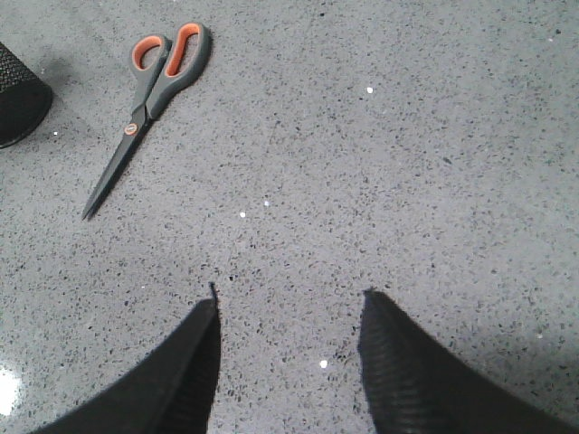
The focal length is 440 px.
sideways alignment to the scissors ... 4.1 inches to the left
